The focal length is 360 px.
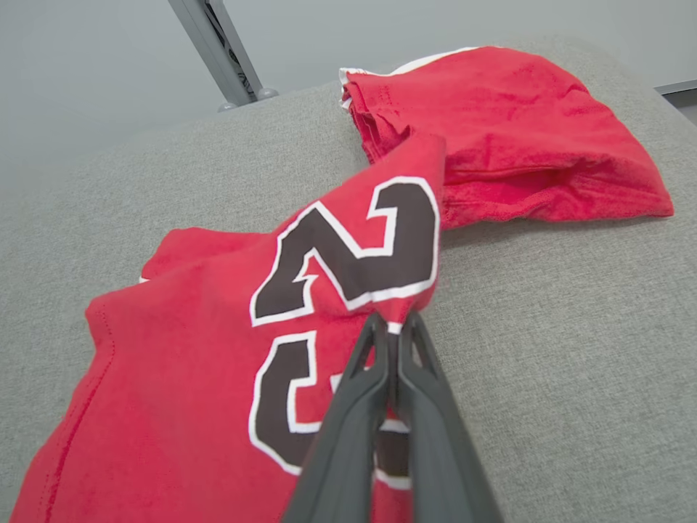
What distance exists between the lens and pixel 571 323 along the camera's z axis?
0.162m

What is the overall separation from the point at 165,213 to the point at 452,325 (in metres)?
0.227

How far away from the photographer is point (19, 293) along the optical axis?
0.906 ft

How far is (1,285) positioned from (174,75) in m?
0.432

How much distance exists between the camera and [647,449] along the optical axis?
130 mm

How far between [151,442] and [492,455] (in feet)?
0.480

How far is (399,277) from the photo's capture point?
0.090 metres

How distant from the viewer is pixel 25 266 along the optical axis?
0.295 m

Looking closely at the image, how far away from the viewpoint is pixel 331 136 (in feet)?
0.953

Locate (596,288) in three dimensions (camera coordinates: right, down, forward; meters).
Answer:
(0.125, 0.013, 0.168)

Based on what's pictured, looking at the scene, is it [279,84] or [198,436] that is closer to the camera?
[198,436]

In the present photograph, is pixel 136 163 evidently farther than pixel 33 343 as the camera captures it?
Yes

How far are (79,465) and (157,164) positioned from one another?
24.9cm

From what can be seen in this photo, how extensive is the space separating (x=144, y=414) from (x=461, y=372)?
147 mm

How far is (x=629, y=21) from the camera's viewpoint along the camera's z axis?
0.558m

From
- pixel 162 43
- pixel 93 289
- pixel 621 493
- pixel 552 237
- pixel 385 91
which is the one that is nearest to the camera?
pixel 621 493

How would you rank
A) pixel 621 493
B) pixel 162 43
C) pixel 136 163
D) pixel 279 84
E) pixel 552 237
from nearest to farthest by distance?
pixel 621 493 → pixel 552 237 → pixel 136 163 → pixel 162 43 → pixel 279 84

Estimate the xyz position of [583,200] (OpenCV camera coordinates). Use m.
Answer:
(0.128, -0.033, 0.182)

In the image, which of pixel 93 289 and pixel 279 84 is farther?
pixel 279 84

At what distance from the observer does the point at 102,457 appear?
0.541ft

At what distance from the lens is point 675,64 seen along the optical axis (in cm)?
62.9

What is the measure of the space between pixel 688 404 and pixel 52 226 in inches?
17.34

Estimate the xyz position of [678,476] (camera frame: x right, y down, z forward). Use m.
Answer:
(0.130, 0.085, 0.123)
